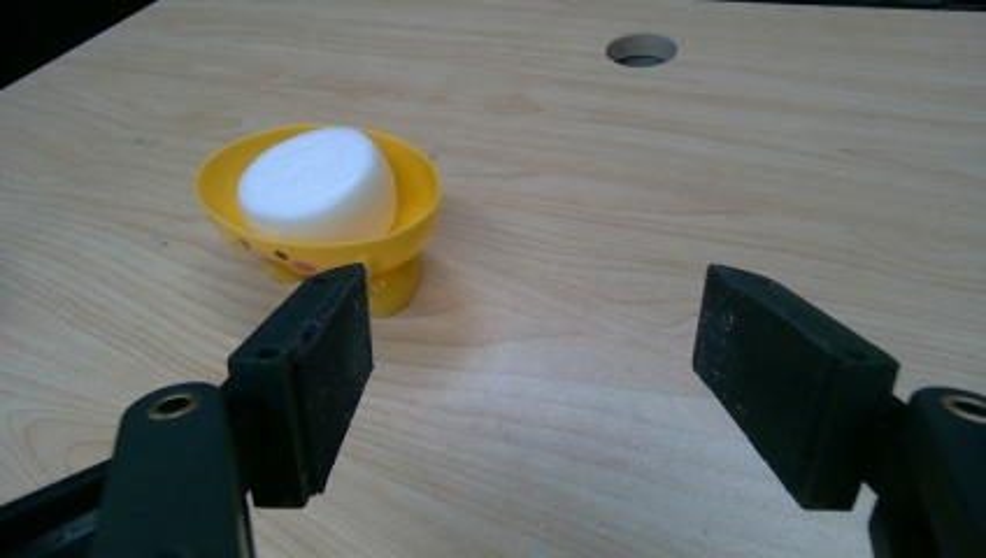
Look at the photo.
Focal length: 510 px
- What's the white block near column 319, row 182's width?
- 6.6cm
- How far is the white block near column 319, row 182 from me, looking through this camera?
- 20.8cm
- If you measured straight from the white block near column 319, row 182 to the bowl near column 319, row 238 with a ruler, what would you get?
- 2.4cm
